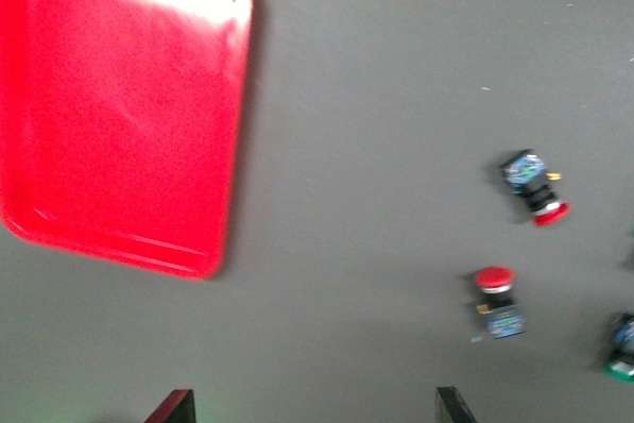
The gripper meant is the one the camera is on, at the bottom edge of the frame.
To be in line with the red buttons at (496, 302), the fingertips should slide eighteen centimetres right.
Straight-line range from the fingertips to the red tray at (118, 128): forty-four centimetres.
Depth-wise, along the approach, the red buttons at (496, 302) lie in front of the fingers by thirty centimetres.
